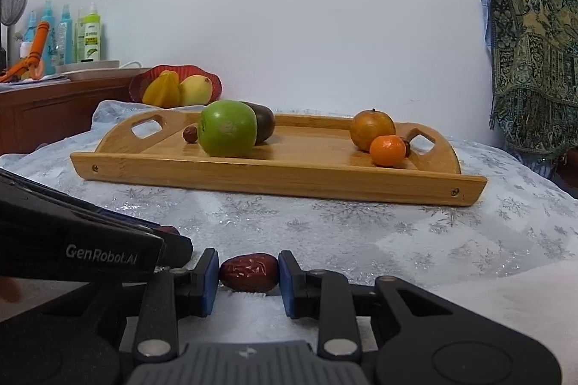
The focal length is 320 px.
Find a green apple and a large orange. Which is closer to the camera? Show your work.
Green apple: pixel (227, 125), depth ≈ 27.8 cm
Large orange: pixel (372, 123), depth ≈ 32.1 cm
Depths: 27.8 < 32.1
Closer: green apple
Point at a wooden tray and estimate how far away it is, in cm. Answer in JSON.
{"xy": [296, 152], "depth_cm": 33.9}
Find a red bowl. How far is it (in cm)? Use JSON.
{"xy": [136, 91], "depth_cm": 68.4}
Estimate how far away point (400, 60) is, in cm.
68.1
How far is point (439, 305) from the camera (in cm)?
6.8
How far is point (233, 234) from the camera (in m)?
0.209
